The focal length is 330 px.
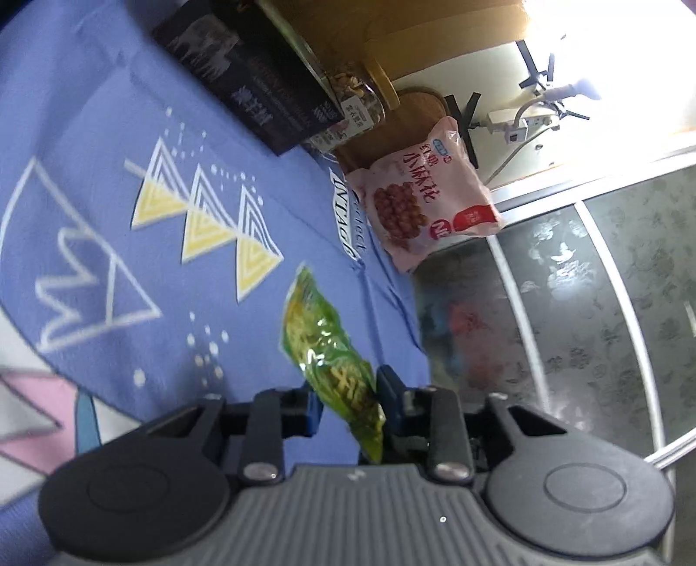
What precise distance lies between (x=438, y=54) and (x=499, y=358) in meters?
0.625

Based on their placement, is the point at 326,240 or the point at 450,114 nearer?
the point at 326,240

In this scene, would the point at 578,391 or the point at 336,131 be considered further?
the point at 578,391

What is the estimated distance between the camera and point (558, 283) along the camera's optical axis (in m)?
0.656

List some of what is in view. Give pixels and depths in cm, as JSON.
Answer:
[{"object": "blue blanket", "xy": [109, 144], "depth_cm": 11.4}, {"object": "black box", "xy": [257, 83], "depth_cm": 23.0}, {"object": "nut jar", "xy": [361, 102], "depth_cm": 36.6}, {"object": "pink snack bag", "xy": [431, 196], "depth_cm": 52.1}]

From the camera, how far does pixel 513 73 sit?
0.417 metres

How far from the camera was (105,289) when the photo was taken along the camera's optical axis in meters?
0.103

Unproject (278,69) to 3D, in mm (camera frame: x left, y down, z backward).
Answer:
(67, -199, -223)

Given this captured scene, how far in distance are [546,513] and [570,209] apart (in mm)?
856

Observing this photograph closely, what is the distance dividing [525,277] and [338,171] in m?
0.499

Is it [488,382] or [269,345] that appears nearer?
[269,345]

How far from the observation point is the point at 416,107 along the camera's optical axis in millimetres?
465

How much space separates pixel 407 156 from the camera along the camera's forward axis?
51.4 cm

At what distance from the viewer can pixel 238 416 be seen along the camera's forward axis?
0.089 m

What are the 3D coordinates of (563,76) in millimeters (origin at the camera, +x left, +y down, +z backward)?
(-388, -416, -400)

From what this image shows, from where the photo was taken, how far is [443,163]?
0.498m

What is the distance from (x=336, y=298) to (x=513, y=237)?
59.9 cm

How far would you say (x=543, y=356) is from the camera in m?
0.635
